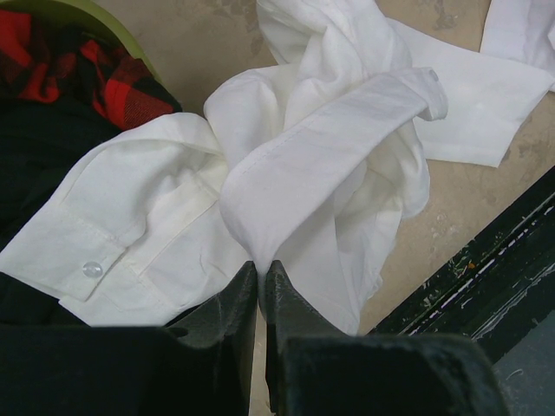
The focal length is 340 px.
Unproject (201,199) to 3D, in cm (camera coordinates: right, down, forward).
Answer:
(-5.1, -0.7, 21.6)

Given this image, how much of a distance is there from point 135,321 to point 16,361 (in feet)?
0.720

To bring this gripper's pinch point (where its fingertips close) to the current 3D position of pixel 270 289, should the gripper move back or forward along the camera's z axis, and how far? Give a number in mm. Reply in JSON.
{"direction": "back", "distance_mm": 40}

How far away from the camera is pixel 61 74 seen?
0.235m

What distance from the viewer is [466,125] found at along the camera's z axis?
0.433m

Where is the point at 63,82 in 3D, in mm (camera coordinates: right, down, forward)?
(-154, -91, 236)

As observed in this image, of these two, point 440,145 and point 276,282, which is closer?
point 276,282

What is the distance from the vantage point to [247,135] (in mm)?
218

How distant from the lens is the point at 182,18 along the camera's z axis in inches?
15.72

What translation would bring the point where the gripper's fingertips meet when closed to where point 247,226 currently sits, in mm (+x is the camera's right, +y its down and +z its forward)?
(-7, -18, 1)

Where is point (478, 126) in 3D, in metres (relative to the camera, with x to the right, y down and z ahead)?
(0.255, -0.110, 0.434)

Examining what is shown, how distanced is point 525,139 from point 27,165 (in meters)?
0.552

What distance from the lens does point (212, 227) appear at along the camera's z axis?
216mm

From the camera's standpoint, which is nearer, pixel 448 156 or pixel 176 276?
pixel 176 276

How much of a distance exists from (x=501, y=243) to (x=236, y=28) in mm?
447

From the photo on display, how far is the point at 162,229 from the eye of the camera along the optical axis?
0.211 metres

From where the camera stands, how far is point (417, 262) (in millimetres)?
444

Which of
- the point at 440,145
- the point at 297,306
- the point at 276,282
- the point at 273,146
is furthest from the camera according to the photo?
the point at 440,145

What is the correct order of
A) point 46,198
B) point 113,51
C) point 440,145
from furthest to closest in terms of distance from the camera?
point 440,145, point 113,51, point 46,198

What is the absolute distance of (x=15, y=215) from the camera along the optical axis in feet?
0.732

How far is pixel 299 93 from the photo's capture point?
0.723 feet

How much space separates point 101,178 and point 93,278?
69 mm

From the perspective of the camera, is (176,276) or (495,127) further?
(495,127)

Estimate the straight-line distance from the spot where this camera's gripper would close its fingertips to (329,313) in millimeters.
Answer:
71

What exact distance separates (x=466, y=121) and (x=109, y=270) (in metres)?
0.439

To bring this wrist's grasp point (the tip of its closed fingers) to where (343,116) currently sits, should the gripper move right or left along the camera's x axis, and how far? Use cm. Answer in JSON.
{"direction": "right", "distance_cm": 4.2}

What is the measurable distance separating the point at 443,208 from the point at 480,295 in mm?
131
